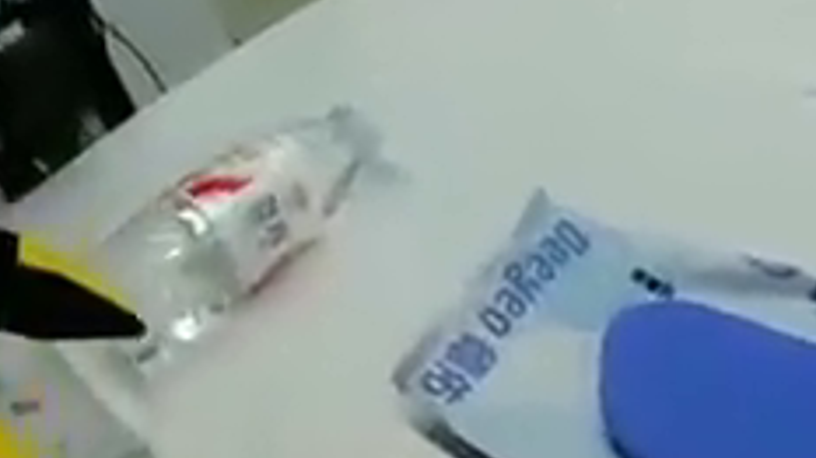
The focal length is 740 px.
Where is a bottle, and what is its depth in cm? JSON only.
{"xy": [218, 235], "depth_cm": 30.9}
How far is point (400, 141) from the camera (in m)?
0.41
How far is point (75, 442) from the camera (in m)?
0.24
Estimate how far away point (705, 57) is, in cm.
41.2
